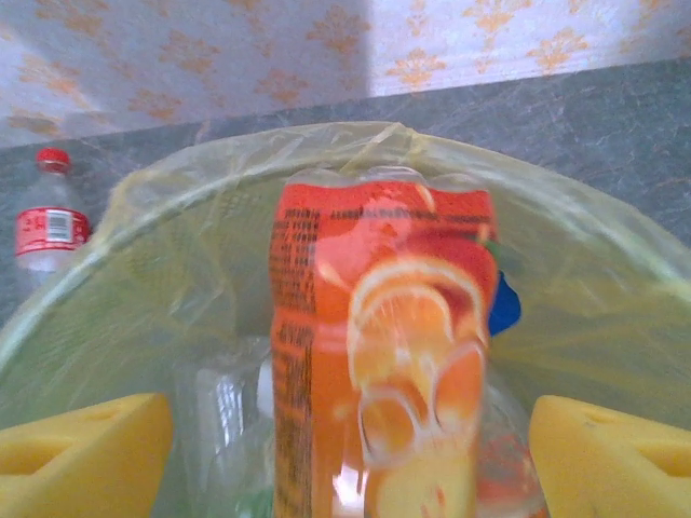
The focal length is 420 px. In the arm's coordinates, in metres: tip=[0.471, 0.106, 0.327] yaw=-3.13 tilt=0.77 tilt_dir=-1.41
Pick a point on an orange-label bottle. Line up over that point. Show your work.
Orange-label bottle: pixel (378, 357)
Spot straight below the gripper: (351, 414)
Error right in the picture ≈ 0.006 m
Error up in the picture ≈ 0.011 m
Picture right, in the arm's axes = (cos(yaw), sin(yaw)) = (cos(-3.13), sin(-3.13)) = (-1.000, -0.012)
Picture up, in the arm's axes = (-sin(yaw), cos(yaw)) = (0.012, -1.000)
Move = error right * picture right + error up * picture up = 0.006 * (-1.000, -0.012) + 0.011 * (0.012, -1.000) = (-0.006, -0.011) m
Target = tip + move = (0.471, 0.106) + (-0.006, -0.011) = (0.465, 0.095) m
Distance to move = sqrt((-0.006)^2 + (-0.011)^2) = 0.013 m
Lined up to begin with (within 0.02 m)? 0.013 < 0.02, so yes
